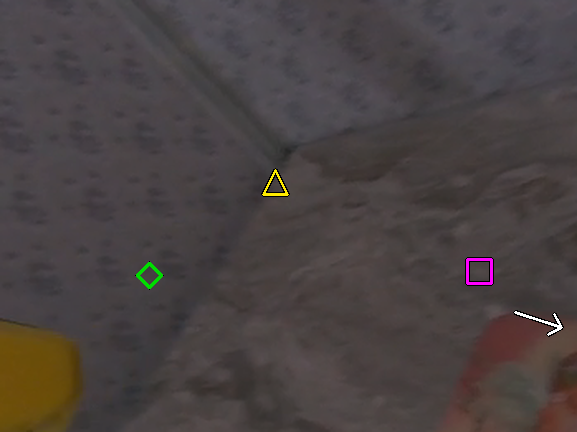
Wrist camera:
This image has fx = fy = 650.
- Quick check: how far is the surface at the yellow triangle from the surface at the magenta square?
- 0.437 m
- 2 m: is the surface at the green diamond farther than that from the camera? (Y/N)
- N
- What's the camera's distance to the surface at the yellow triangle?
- 0.914 m
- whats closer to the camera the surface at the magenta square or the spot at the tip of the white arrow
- the spot at the tip of the white arrow
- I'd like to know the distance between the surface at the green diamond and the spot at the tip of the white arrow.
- 0.630 m
